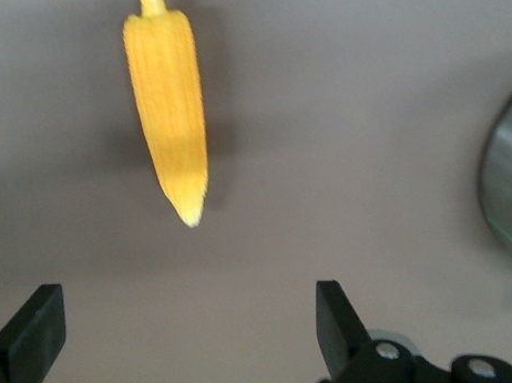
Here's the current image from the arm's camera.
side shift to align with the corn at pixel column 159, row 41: left: 0.03 meters
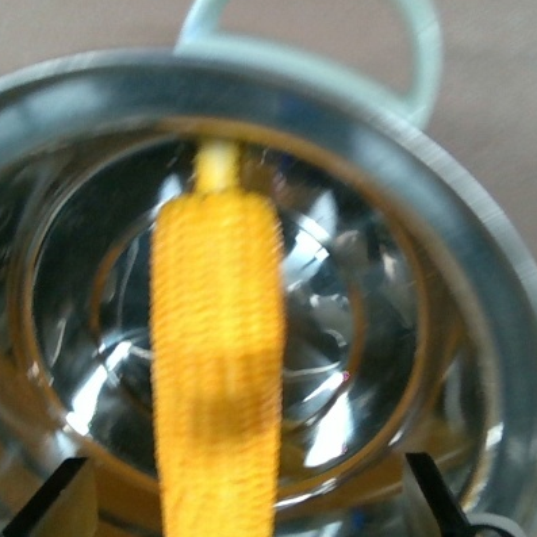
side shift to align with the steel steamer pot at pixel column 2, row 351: left: 0.12 meters
